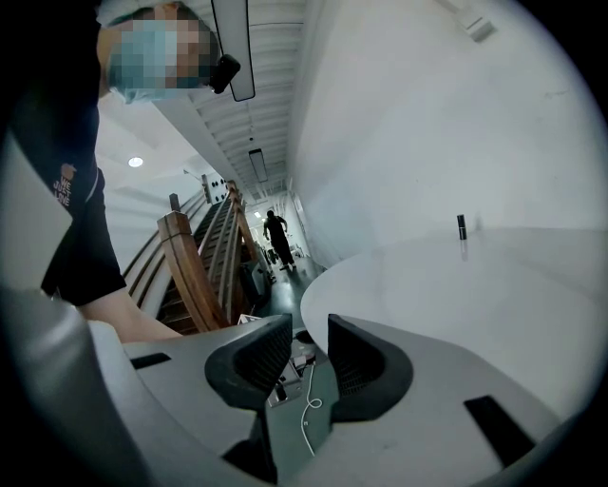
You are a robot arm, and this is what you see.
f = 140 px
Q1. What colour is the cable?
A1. White

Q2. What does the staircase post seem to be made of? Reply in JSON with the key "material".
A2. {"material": "wood"}

Q3. What's the range from the camera to pixel [271, 155], in m?
A3. 2.51 m.

Q4. How distant is the polished wooden stair rail at [189, 266] from pixel [271, 155], in m?
A4. 2.59 m.

Q5. Check which of the polished wooden stair rail at [189, 266] and pixel [263, 299] is farther from the camera.
A5. Pixel [263, 299].

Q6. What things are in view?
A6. A masked person, a staircase with railings, someone further down the hallway, a white round-edged surface with a small dark upright object, a white cable, ceiling lights and the gripper's jaws.

